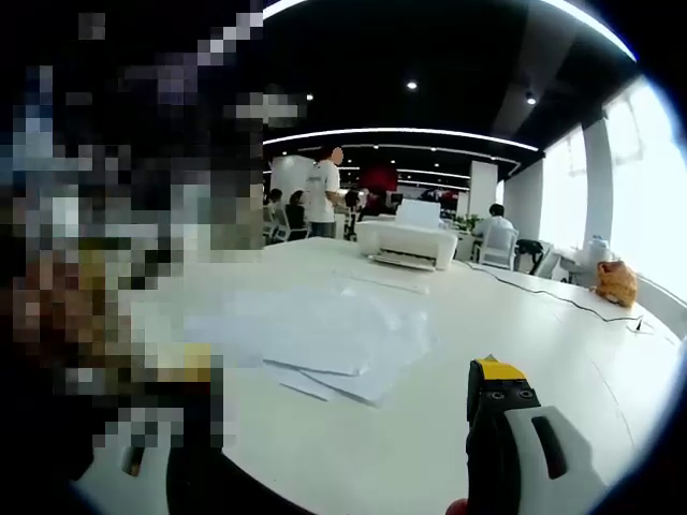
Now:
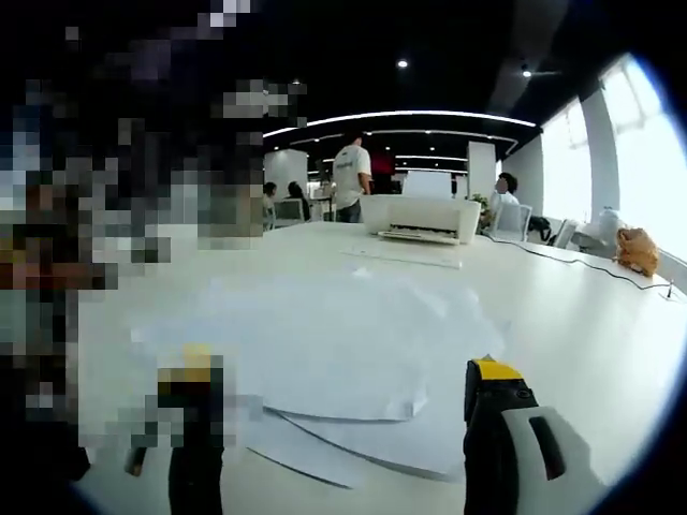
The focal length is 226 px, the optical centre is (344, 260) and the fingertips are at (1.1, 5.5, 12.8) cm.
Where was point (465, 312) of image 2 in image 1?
[411, 329]
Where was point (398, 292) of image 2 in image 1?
[370, 309]
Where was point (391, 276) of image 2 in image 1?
[368, 297]
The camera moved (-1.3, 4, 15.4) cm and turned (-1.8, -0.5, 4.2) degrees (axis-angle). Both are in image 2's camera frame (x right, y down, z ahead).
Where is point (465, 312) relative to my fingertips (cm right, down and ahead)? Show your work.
Match in image 1: (411, 329)
Lens distortion: too large to triangulate
Depth by eye ≈ 24.8 cm
Right of the camera ≈ 15.1 cm
Down from the camera ≈ 6.5 cm
Offset = (right, down, depth) - fingertips = (15.1, 6.5, 24.8) - (1.1, 5.5, 12.8) = (14.0, 1.0, 12.0) cm
If I closed now, would that point be between the fingertips? no
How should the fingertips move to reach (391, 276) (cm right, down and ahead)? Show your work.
Match in image 1: (368, 297)
Lens distortion: small
With the camera's turn undone = (368, 297) rotated by (1.8, 0.5, -4.2) degrees = (372, 288)
Disparity in x = 372 - 391 = -19 px
Pixels from centre = 372 - 344 = 28 px
Depth = (focal length × move right - pixels from centre × move ahead) / disparity = (226 × (-1.3) - 28 × 15.4) / (-19) = (-293.8 - 431.2) / (-19) = -725 / (-19) = 38.2 cm
Right of the camera = (x - centre x) × depth / focal length = (391 - 344) × 38.2 / 226 = 7.9 cm
Down from the camera = (y - centre y) × depth / focal length = (276 - 260) × 38.2 / 226 = 2.7 cm
Offset = (right, down, depth) - fingertips = (7.9, 2.7, 38.2) - (1.1, 5.5, 12.8) = (6.8, -2.8, 25.4) cm
If I closed now, would that point be between the fingertips? no
